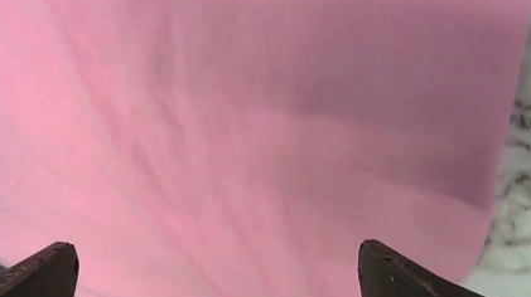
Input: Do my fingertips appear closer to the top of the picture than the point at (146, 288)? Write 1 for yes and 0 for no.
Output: 1
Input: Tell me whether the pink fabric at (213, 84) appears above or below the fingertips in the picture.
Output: above
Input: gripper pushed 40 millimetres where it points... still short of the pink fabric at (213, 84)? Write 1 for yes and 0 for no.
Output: 1
